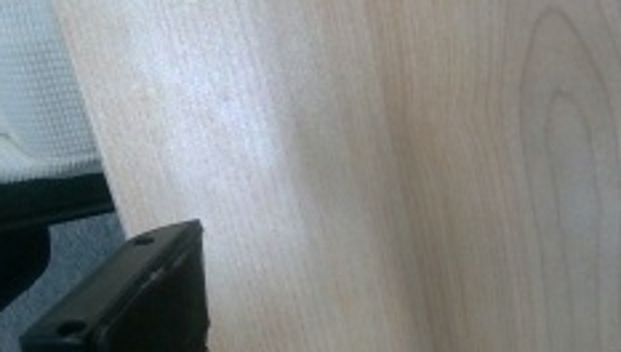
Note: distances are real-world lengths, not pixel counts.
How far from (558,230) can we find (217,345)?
105 mm

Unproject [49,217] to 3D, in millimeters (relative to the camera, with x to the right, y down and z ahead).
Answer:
(-141, 23, 326)

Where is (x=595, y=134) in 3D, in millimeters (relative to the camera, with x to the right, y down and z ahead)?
(78, -11, 153)

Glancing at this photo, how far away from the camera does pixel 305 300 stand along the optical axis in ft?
0.550

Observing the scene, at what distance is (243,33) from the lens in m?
0.157

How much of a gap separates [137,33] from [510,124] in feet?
0.334

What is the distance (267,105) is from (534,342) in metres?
0.103

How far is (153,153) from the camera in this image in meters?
0.165

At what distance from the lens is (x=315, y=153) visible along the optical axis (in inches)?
6.32

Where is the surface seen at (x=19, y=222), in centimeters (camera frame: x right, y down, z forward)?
(-15.7, 2.6, 32.7)

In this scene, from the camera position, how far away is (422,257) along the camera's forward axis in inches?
6.40

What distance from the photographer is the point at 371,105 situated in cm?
15.7

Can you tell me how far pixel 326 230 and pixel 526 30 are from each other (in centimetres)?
7.6

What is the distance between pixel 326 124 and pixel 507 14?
55mm

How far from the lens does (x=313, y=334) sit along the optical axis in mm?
169

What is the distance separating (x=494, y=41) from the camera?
152 mm

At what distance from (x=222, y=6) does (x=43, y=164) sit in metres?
0.125

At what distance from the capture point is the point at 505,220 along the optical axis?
15.9cm
